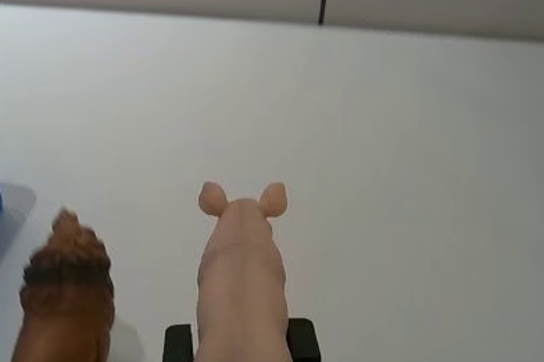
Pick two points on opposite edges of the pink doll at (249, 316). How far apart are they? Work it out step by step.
True span ≈ 2.7 cm
Edges: (197, 315), (287, 317)
Apparent span = √((287 - 197)² + (317 - 315)²) = 90 px
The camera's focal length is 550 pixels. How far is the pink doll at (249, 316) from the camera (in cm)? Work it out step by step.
Depth = focal length × true span / apparent span = 550 × 2.7 / 90 = 16.5 cm
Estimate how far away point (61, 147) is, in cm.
35.1
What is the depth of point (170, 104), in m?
0.392
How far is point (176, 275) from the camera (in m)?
0.275
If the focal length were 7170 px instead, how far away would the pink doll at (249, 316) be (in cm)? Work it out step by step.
Depth = focal length × true span / apparent span = 7170 × 2.7 / 90 = 215.1 cm
